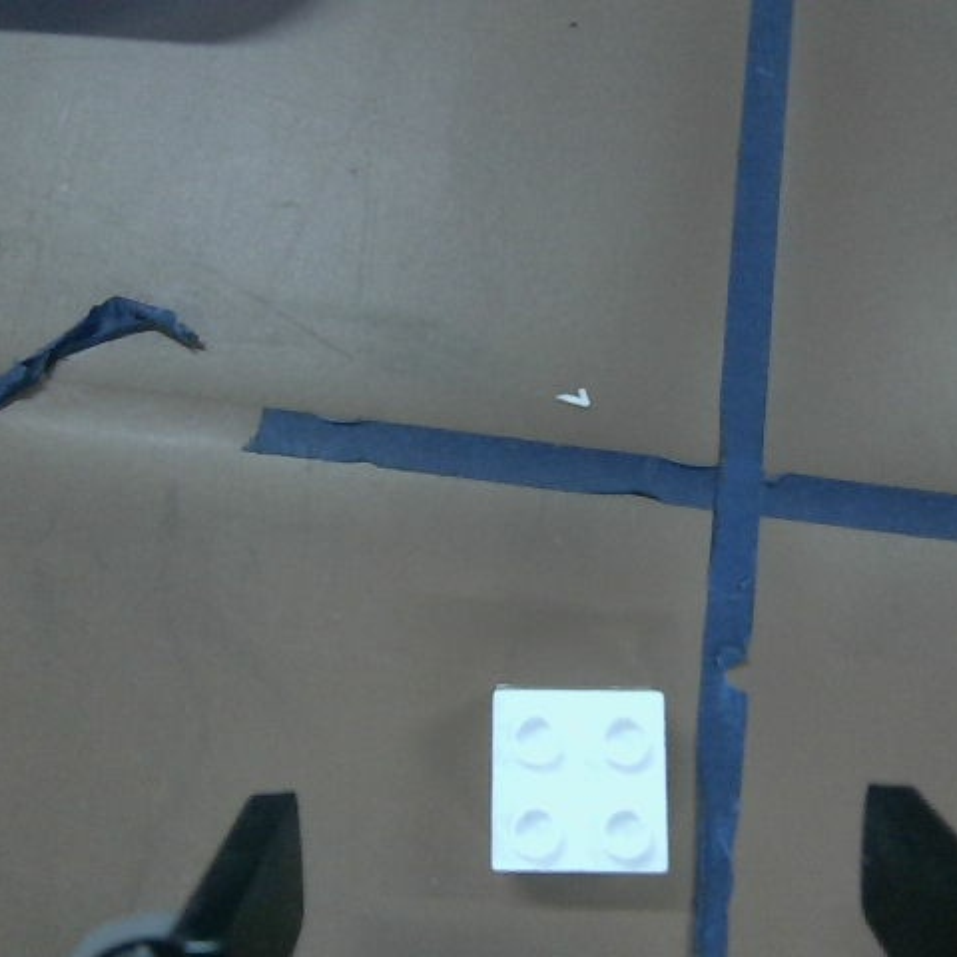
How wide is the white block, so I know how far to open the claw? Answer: 0.031 metres
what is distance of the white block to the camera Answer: 0.167 metres
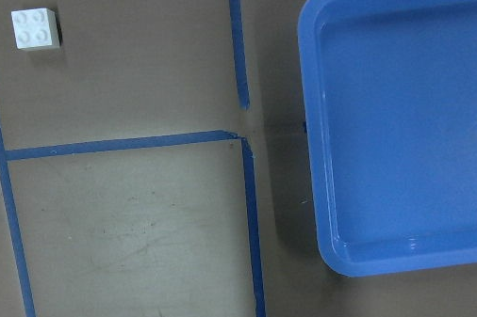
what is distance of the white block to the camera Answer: 0.386 metres
